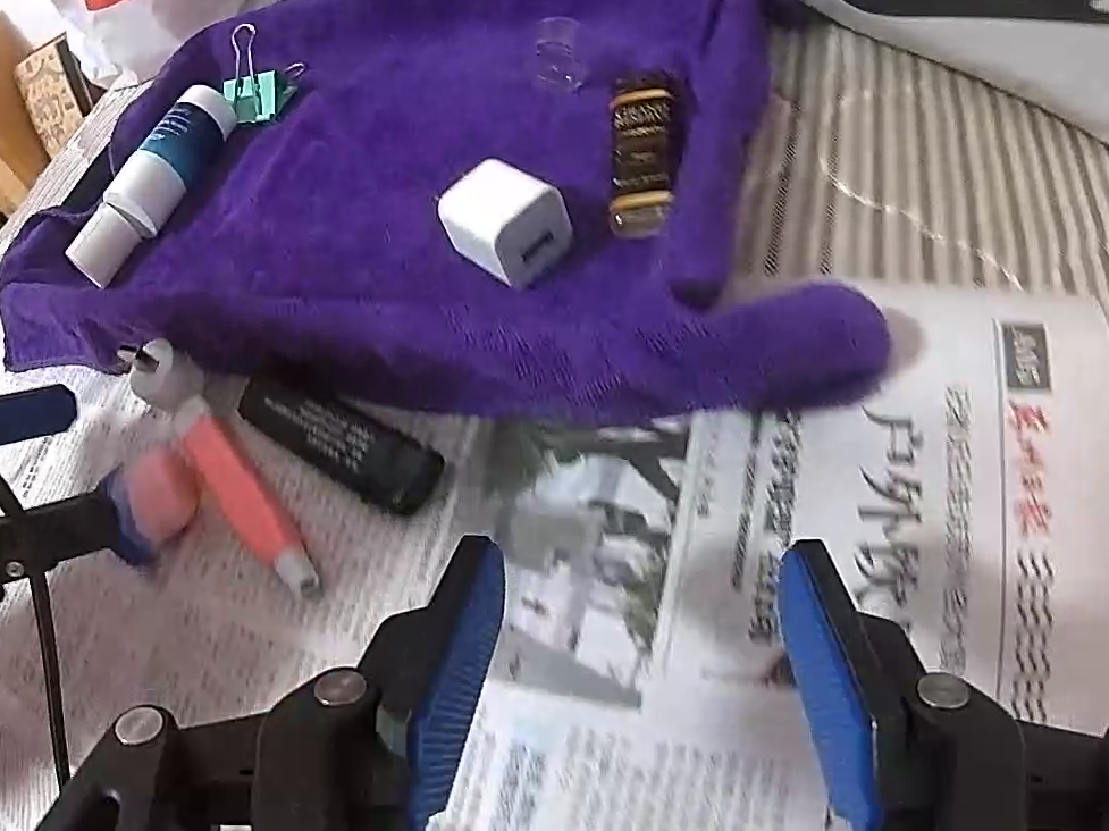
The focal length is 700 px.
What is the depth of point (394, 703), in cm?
7.4
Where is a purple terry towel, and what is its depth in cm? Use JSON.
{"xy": [309, 254], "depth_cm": 23.9}
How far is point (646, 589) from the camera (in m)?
0.161
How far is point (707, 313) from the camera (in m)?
0.151
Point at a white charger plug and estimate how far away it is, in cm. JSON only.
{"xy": [504, 218], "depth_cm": 19.1}
